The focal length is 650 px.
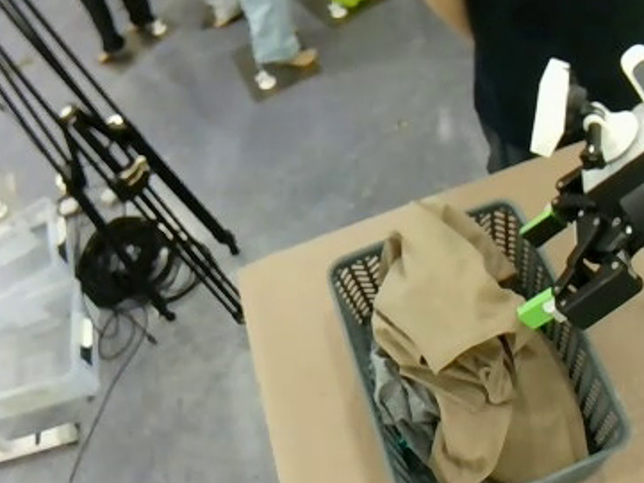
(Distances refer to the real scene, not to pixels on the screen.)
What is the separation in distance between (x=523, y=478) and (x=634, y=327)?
0.238m

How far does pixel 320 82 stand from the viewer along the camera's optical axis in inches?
85.45

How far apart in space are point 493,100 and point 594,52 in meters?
0.164

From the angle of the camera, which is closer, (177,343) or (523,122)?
(523,122)

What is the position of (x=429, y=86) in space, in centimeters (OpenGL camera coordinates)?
(34.5, 50.6, -205.1)

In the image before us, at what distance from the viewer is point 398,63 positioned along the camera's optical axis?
2.139 metres

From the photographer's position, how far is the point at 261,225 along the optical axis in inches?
74.90

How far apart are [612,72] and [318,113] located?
1.359 meters

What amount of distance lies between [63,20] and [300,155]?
1.729m

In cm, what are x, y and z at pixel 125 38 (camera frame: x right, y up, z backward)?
(-83.2, 87.8, -260.2)

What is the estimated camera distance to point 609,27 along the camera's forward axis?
758 mm

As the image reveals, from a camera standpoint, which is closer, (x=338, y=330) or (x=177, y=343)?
(x=338, y=330)

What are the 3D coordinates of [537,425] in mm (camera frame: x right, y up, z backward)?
(207, -173, -578)

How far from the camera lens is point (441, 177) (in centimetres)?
183.7

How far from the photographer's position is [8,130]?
2677 mm

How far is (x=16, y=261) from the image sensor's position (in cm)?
188.9

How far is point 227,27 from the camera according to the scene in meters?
2.471

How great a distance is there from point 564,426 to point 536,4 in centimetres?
50.3

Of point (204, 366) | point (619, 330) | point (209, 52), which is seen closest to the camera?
point (619, 330)

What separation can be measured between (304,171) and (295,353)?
125.8cm

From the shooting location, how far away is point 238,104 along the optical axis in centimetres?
221.6

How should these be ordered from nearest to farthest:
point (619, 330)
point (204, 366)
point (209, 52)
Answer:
point (619, 330) → point (204, 366) → point (209, 52)

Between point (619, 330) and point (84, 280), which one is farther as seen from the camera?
point (84, 280)
